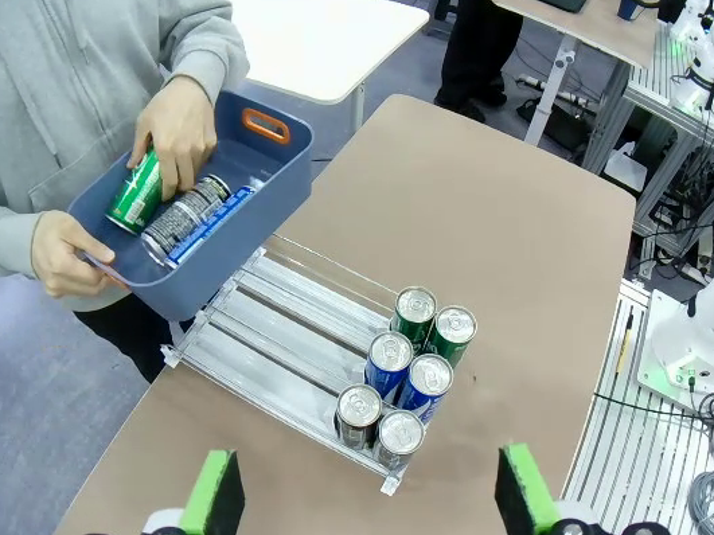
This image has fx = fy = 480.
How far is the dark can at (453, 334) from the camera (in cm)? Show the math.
True size ~ 4.8 cm
Endpoints: (435, 323), (468, 343)
Size in the image = sqrt((468 - 435)**2 + (343 - 323)**2) = 39 px
Depth = focal length * true size / size in the image = 480 * 4.8 / 39 = 59.1 cm
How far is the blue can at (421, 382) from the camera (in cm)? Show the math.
True size ~ 4.6 cm
Endpoints: (409, 375), (443, 396)
Size in the image = sqrt((443 - 409)**2 + (396 - 375)**2) = 40 px
Depth = focal length * true size / size in the image = 480 * 4.6 / 40 = 55.2 cm
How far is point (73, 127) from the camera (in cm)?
49.2
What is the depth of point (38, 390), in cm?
149.9
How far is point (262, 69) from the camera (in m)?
1.074
